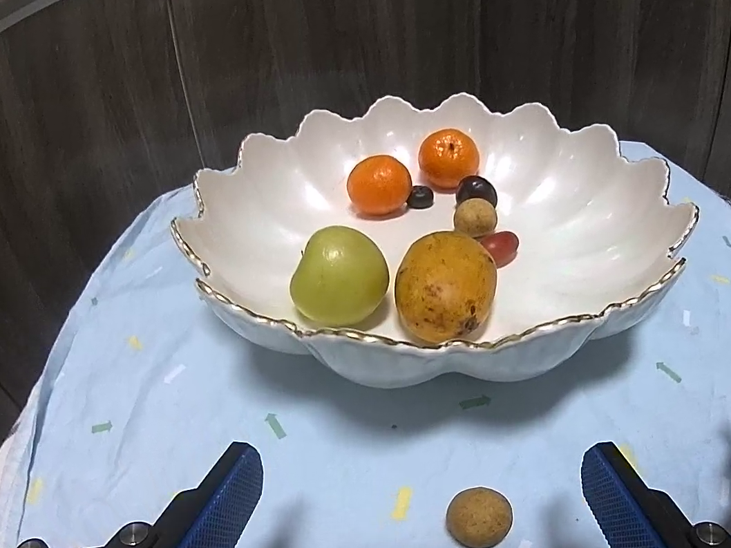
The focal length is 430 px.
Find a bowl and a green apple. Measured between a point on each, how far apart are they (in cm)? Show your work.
Bowl: at (593, 219), depth ≈ 26.2 cm
Green apple: at (340, 278), depth ≈ 18.7 cm
Difference across the image ≈ 16.0 cm
Depth difference = 26.2 − 18.7 = 7.5 cm
Total distance = √(difference across the image² + depth difference²) = √(16.0² + 7.5²) = 17.7 cm
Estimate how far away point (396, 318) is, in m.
0.213
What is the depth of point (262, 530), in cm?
14.2
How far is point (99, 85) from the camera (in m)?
0.291
